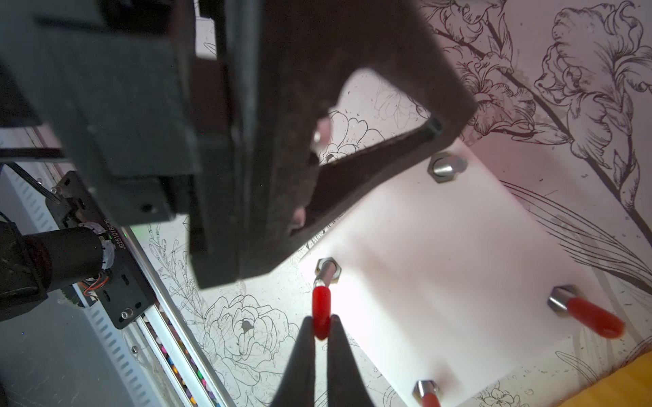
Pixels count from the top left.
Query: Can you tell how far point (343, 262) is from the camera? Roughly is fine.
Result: About 13 cm.
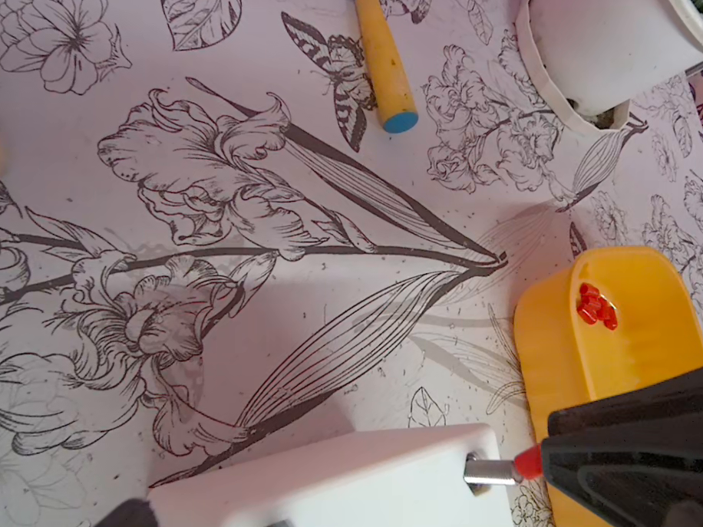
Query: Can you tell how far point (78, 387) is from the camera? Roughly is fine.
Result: About 24 cm.
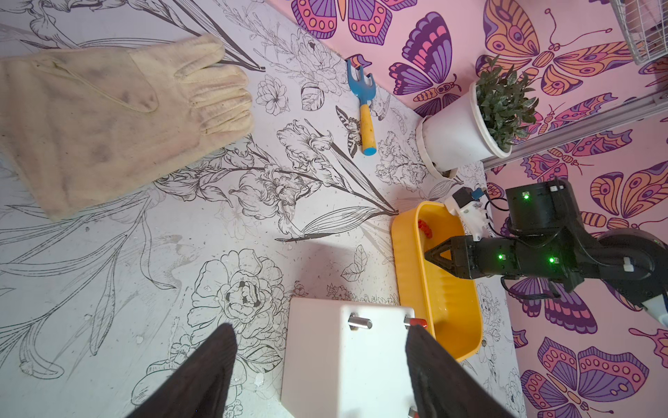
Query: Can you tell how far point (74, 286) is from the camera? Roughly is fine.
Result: About 20 cm.
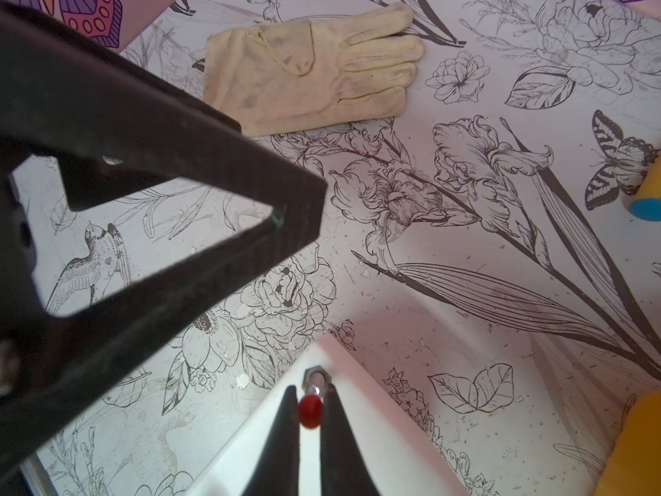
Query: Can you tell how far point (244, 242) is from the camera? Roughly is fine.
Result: About 6 cm.
